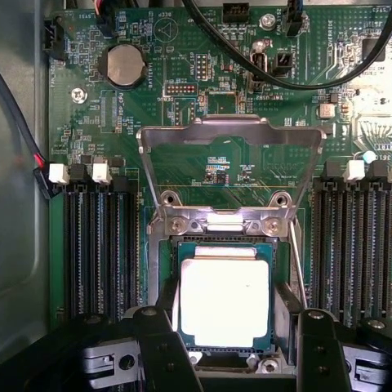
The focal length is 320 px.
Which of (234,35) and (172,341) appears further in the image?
(234,35)

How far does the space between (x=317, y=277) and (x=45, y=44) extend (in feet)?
0.571

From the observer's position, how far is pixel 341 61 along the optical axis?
156 mm

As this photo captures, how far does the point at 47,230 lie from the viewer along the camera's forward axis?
16.4cm

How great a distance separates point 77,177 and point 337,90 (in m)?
0.131

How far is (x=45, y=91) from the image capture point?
0.537 feet

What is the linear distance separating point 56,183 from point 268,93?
111 millimetres

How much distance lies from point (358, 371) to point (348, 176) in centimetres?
8.0

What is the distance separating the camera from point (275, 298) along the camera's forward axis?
0.143m

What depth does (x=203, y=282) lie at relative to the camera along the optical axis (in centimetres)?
15.0

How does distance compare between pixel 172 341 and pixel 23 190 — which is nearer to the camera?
pixel 172 341

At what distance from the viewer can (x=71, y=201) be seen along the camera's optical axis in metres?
0.162

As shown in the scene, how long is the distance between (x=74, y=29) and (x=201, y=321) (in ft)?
0.521

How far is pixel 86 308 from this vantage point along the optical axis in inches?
6.45

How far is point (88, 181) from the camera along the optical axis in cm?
15.1

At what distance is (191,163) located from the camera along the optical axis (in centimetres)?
16.2

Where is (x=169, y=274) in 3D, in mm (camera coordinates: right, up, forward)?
(-13, -40, 162)

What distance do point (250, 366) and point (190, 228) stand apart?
0.074 m

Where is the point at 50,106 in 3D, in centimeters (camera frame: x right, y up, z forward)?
(-7.5, 4.6, 16.6)

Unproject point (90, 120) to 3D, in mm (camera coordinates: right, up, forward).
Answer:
(-53, 38, 164)

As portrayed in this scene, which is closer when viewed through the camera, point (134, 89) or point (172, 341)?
point (172, 341)
